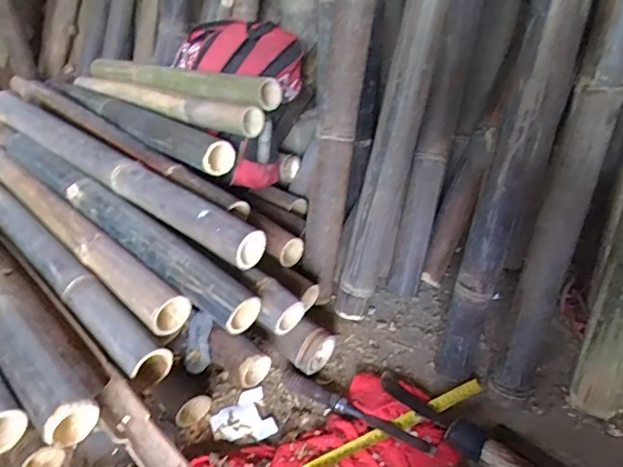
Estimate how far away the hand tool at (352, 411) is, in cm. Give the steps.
Edge pixels: (281, 373), (434, 454)
True size across the view ≈ 24.9 cm
Size in the image = √((434 - 281)² + (454 - 373)²) = 173 px
Focal length ≈ 500 px
Depth = focal length · true size / size in the image = 500 · 24.9 / 173 = 72.0 cm
